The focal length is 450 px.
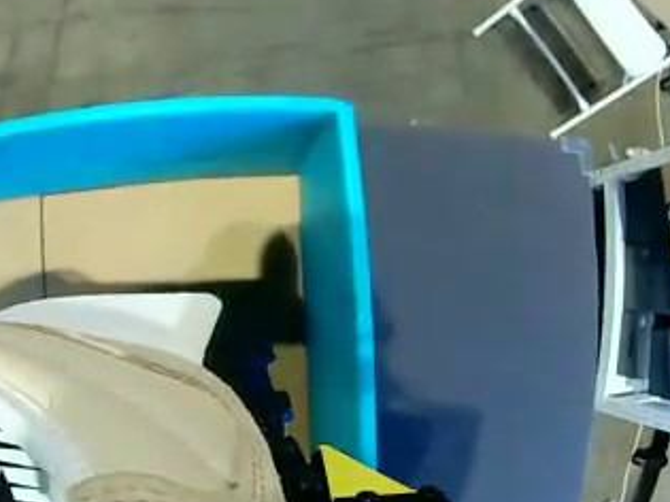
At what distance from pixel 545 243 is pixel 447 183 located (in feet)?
0.407

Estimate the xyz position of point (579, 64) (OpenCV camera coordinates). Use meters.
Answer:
(0.975, -0.737, 1.466)

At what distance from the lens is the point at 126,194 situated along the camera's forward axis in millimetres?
322

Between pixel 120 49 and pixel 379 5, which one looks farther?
pixel 379 5

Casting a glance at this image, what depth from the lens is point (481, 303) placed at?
1.293ft

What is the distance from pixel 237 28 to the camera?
116.5cm

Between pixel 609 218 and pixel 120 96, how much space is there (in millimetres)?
1536

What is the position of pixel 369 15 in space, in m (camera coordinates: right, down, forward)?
(0.124, -0.737, 1.268)

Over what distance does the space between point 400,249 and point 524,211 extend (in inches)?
5.58

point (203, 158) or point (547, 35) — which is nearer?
point (203, 158)

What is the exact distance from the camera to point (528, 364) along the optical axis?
403 mm

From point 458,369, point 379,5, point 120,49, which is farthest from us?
point 379,5

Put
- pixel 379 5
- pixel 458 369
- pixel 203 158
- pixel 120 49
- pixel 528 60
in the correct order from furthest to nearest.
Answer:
pixel 528 60
pixel 379 5
pixel 120 49
pixel 458 369
pixel 203 158

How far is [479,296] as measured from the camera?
394 millimetres

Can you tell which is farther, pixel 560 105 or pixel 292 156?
pixel 560 105

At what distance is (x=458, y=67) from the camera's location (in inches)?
52.22

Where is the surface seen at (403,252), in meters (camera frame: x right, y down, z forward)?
(0.058, 0.001, 0.379)

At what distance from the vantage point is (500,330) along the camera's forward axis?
1.303 ft

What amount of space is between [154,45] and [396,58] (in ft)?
2.338

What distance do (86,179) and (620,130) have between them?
187.2 centimetres

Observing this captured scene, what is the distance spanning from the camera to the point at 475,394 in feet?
1.265

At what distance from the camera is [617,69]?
1558 mm

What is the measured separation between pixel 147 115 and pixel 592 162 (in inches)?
64.91
